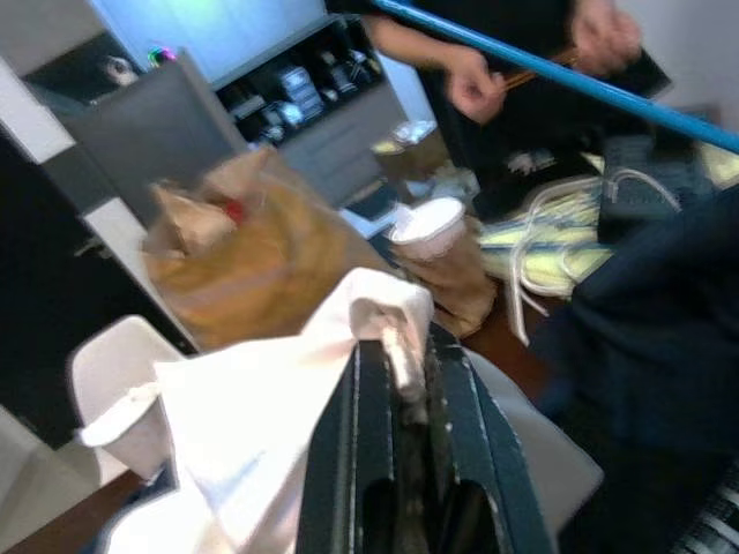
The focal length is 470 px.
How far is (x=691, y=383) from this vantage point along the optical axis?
0.752 ft

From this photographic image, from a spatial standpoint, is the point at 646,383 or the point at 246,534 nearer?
the point at 246,534

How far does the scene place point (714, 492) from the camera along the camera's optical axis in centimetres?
21.3

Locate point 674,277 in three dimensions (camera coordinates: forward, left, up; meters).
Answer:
(0.245, -0.159, -0.001)

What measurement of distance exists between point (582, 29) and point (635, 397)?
0.596 m

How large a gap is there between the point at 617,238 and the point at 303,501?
0.429m

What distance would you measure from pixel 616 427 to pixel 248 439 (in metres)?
0.214

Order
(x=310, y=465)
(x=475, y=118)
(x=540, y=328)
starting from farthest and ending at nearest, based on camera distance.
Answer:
(x=475, y=118)
(x=540, y=328)
(x=310, y=465)

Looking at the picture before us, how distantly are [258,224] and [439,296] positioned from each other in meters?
0.237

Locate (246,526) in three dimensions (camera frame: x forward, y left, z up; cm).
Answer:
(9.6, 2.6, -5.2)

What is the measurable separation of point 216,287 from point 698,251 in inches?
11.55

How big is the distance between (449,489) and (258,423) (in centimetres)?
5.8

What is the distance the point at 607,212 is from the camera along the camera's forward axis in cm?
41.6

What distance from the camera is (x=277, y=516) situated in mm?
94

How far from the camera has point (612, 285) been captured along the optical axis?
26.6 centimetres

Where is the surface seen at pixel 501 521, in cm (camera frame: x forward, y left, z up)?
(6.1, -1.7, -3.2)

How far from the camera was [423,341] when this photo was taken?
0.093 m

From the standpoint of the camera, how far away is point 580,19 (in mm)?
649

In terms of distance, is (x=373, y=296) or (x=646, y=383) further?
(x=646, y=383)

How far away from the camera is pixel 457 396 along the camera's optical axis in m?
0.079

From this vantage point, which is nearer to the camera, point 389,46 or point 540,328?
point 540,328

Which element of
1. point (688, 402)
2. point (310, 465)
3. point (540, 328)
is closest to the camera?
point (310, 465)

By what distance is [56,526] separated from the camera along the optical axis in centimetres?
54.5
